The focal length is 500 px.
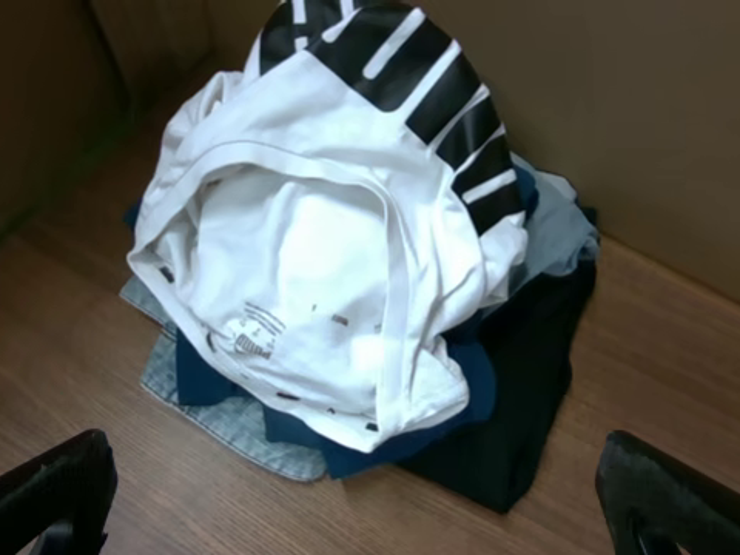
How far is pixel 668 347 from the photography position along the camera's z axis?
40.2 cm

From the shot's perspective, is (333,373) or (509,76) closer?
(333,373)

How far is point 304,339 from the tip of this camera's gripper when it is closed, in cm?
17.6

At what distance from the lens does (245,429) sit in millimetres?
325

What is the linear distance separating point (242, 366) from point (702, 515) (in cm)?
24.4

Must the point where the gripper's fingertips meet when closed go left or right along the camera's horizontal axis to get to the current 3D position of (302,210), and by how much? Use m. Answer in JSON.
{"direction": "left", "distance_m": 0.034}

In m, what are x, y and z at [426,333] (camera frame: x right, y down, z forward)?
(0.031, 0.031, 0.280)

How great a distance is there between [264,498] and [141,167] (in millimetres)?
309

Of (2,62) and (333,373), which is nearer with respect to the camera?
(333,373)

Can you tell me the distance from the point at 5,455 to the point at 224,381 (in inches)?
6.49

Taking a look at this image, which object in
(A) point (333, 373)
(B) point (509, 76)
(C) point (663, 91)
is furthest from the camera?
(B) point (509, 76)

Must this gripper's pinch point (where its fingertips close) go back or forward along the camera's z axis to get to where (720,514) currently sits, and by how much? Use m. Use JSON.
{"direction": "back", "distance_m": 0.030}

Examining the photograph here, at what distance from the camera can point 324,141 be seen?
272 mm

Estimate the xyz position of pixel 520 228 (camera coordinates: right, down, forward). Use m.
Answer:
(0.094, -0.030, 0.315)

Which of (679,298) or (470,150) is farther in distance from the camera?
(679,298)

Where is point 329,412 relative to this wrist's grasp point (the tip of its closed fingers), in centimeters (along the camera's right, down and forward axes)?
(-2.1, 4.4, 19.6)

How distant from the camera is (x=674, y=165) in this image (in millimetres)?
355

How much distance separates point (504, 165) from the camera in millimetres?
310

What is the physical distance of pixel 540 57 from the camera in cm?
34.6

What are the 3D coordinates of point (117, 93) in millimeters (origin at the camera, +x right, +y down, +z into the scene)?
(-245, -179, 478)

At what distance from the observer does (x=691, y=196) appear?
368 millimetres

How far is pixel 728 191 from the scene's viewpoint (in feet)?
1.143

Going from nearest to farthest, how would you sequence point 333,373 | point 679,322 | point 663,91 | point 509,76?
point 333,373 < point 663,91 < point 509,76 < point 679,322

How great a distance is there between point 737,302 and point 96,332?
0.523m

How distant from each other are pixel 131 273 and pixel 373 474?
9.74 inches

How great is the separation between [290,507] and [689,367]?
0.323 meters

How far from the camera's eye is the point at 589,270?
0.395 meters
